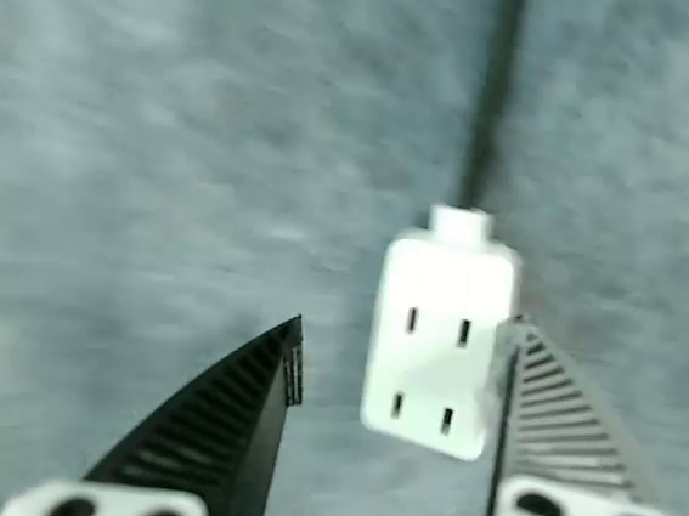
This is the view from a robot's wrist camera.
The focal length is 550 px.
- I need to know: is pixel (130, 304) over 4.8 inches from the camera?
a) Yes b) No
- a
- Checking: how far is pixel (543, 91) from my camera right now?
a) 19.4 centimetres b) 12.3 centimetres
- b
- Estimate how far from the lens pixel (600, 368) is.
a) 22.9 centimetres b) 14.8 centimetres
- b
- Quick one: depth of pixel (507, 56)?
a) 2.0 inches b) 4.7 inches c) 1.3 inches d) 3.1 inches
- b
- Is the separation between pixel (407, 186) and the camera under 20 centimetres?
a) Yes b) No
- a
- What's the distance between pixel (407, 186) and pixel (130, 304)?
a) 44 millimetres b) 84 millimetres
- b
